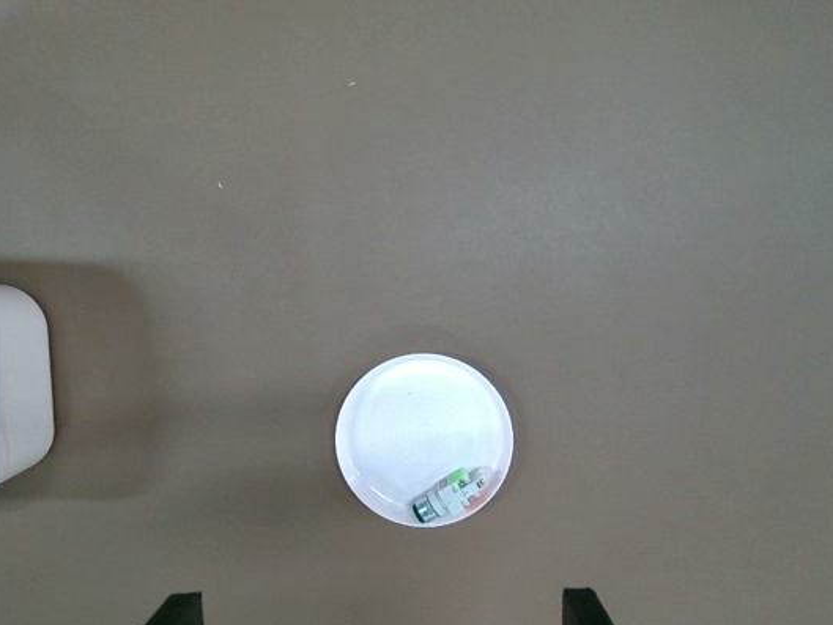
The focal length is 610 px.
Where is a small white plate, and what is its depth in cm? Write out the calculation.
Location: (422, 417)
Edges: (336, 440), (512, 440)
Size in pixels = 512 - 336 = 176 px
Physical size ≈ 18.4 cm
Depth = focal length · physical size / size in pixels = 610 · 18.4 / 176 = 63.8 cm
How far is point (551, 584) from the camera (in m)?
0.67
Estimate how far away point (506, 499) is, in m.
0.66
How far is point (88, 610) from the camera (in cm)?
69.4
